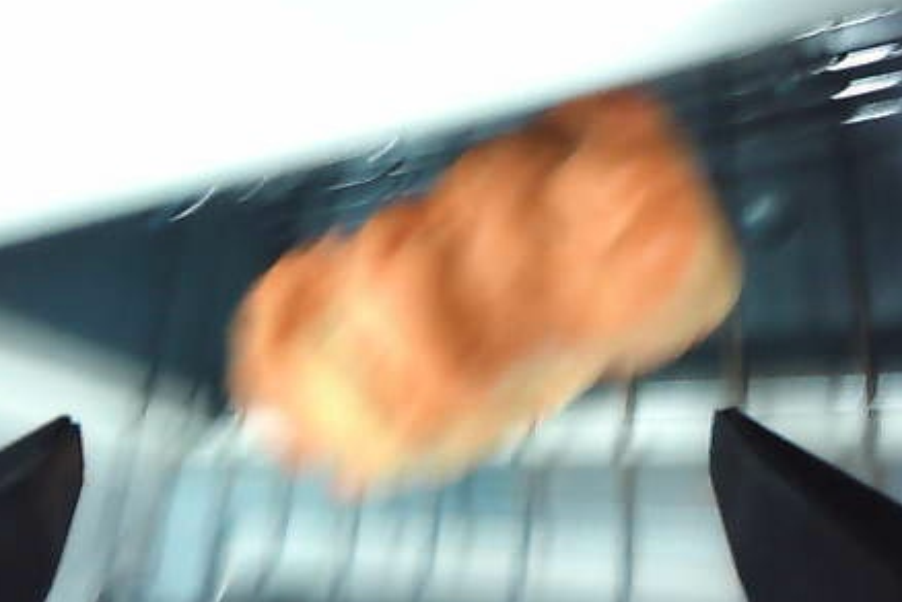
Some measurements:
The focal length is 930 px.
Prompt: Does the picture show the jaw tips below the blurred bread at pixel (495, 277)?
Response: Yes

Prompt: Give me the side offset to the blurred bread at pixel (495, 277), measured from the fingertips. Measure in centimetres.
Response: Right by 1.6 centimeters

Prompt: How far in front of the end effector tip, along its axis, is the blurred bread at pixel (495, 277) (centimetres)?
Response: Approx. 4.1 centimeters

